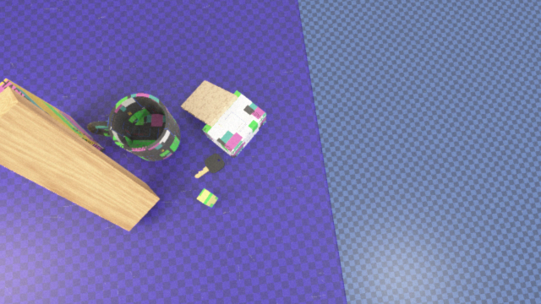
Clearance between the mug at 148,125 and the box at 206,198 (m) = 0.08
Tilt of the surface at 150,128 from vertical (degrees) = 90
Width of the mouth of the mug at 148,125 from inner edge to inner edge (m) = 0.07
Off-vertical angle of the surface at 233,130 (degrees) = 90
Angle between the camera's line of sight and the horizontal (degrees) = 78
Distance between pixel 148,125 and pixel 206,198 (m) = 0.16
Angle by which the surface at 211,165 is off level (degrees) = 0
